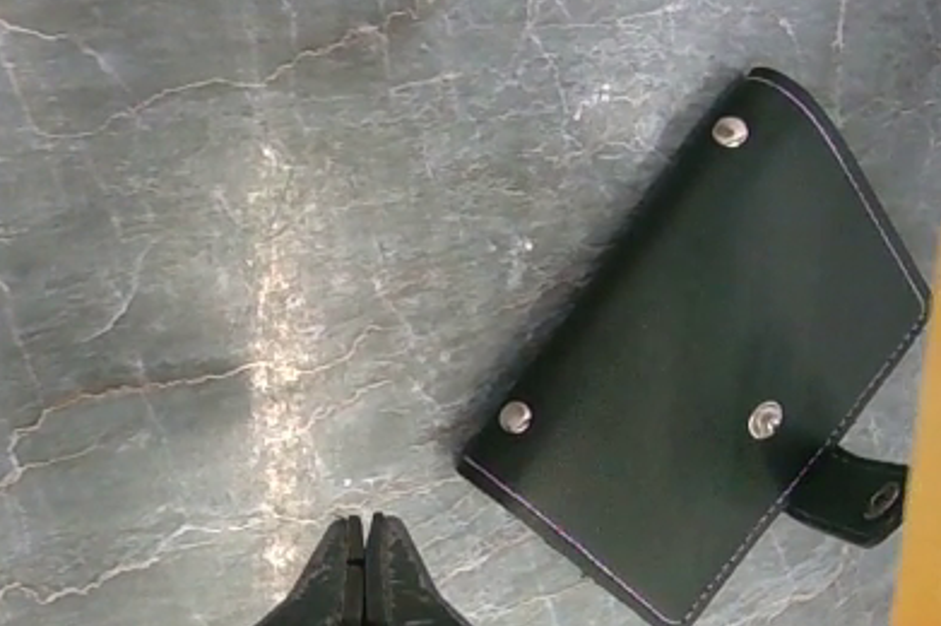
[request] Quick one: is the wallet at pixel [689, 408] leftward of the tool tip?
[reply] No
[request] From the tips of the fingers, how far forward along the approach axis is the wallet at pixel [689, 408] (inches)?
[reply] I'd say 2.1 in.
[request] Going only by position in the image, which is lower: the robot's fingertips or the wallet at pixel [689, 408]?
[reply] In the image, the robot's fingertips appear lower than the wallet at pixel [689, 408].
